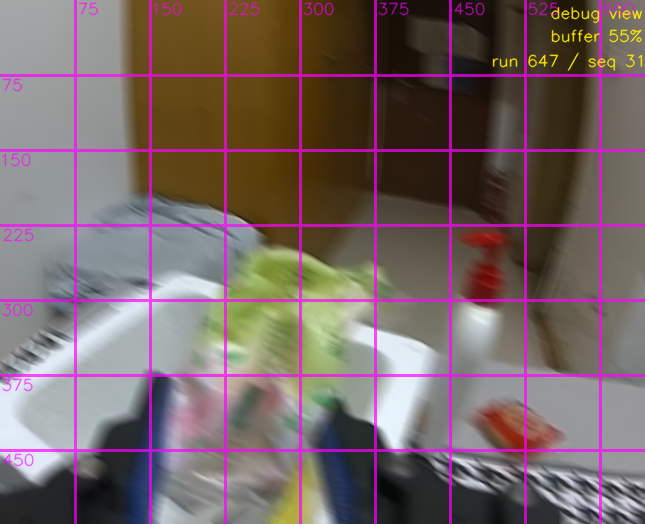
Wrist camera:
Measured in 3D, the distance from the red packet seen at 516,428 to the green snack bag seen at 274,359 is 344 millimetres.
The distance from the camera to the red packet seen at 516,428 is 352 millimetres.
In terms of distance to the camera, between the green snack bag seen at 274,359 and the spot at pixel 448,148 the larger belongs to the spot at pixel 448,148.
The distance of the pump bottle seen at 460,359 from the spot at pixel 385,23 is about 3677 millimetres.
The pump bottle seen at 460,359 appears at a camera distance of 304 millimetres.
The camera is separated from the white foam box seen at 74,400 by 183 millimetres.
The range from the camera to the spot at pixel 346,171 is 2623 millimetres.
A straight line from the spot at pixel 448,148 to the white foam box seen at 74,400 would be 3762 millimetres long.
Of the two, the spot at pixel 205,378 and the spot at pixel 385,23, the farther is the spot at pixel 385,23.
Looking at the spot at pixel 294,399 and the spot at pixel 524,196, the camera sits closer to the spot at pixel 294,399.
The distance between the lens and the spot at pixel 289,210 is 1620 millimetres.
